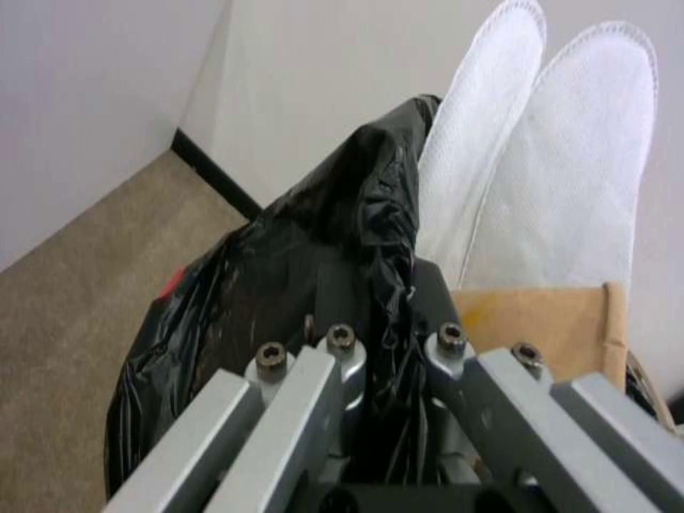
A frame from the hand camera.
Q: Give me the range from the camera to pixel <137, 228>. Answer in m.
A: It's 0.709 metres away.
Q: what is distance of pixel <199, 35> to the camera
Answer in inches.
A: The depth is 29.2 inches.
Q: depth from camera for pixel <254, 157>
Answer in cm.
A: 92.6 centimetres from the camera.
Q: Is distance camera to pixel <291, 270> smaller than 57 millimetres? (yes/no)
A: No.
